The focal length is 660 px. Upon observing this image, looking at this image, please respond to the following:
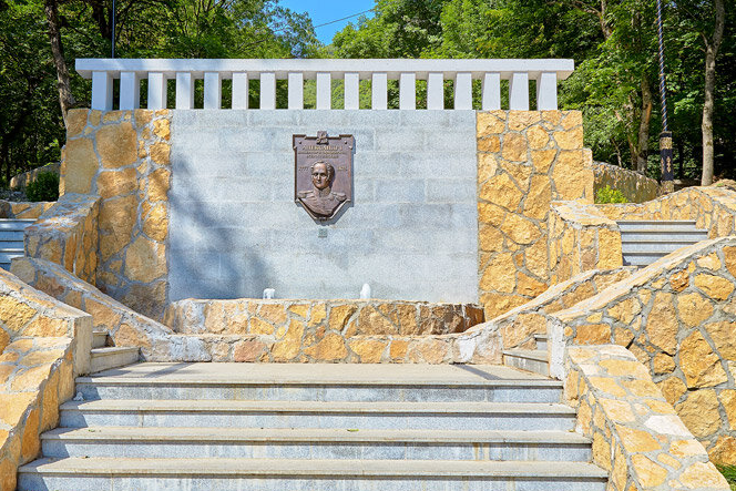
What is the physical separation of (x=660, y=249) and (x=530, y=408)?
5.05 metres

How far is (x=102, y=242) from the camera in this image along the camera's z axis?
9419 mm

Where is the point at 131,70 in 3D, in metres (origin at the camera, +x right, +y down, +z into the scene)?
(-3.59, -2.65, 9.74)

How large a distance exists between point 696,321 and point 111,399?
4.75m

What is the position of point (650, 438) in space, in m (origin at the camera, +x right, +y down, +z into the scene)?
(1.75, 1.20, 4.27)

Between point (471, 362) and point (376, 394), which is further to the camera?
point (471, 362)

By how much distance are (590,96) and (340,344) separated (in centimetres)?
1388

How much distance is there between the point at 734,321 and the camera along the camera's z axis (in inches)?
222

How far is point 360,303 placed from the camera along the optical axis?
23.7 feet

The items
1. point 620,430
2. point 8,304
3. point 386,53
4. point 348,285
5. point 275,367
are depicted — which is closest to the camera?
point 620,430

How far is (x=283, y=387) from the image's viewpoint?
5.24m

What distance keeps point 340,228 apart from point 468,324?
2.54 m

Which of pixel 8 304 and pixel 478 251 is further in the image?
pixel 478 251

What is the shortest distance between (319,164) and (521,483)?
19.6ft

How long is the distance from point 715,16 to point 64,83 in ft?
56.9

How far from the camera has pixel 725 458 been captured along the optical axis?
5.56 m

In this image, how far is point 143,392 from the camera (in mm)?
5134

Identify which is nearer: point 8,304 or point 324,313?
point 8,304

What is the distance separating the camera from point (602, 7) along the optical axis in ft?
63.1

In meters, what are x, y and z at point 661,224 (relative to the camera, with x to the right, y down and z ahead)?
(4.20, -0.31, 9.85)

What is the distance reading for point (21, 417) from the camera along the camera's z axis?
424cm

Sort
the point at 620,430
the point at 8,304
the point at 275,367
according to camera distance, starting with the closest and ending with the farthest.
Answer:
the point at 620,430 → the point at 8,304 → the point at 275,367

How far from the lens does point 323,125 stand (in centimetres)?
958
